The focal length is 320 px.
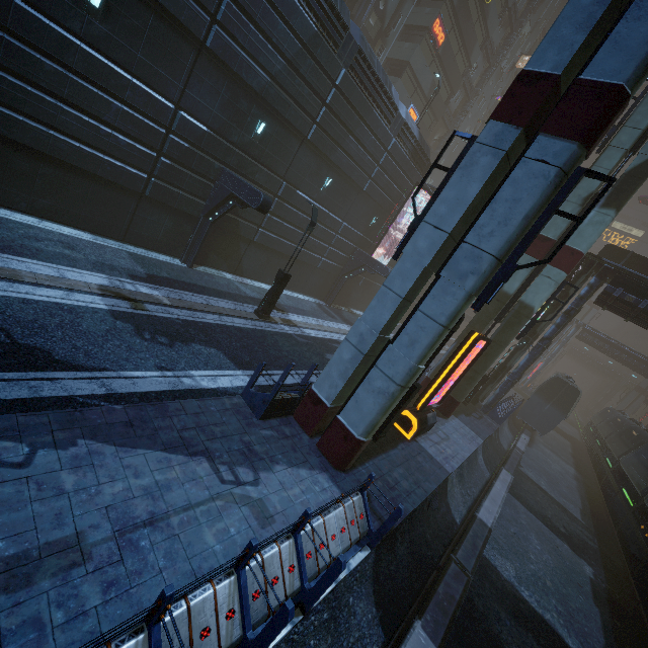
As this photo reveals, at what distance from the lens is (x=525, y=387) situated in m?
48.7

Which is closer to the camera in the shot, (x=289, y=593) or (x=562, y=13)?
(x=289, y=593)

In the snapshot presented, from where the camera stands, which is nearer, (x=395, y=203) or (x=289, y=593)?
(x=289, y=593)

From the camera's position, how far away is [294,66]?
47.0 feet

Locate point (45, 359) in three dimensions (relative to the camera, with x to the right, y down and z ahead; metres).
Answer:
(-5.77, 0.74, 6.71)

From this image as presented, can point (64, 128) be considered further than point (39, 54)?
Yes

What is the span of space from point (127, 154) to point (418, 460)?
51.8ft

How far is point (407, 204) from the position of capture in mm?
25609

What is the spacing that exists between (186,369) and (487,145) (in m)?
9.31

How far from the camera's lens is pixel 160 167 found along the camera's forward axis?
1326 cm

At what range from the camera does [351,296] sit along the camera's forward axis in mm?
28641

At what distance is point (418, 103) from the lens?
111 ft

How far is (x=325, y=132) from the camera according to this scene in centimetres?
1728

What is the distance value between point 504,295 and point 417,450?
9.22 meters

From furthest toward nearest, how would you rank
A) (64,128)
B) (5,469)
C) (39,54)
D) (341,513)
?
(64,128) → (39,54) → (341,513) → (5,469)

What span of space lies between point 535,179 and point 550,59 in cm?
257

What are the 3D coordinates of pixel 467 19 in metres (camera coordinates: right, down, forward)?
(13.75, -29.20, 31.09)

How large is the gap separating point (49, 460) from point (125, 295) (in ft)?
21.5

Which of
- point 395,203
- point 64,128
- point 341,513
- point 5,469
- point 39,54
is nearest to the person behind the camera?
point 5,469

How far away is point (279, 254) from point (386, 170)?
9309 millimetres

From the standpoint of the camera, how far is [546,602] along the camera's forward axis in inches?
416

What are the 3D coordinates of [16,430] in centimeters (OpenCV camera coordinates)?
(-497, 173, 524)

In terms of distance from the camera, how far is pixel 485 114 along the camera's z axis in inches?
1847
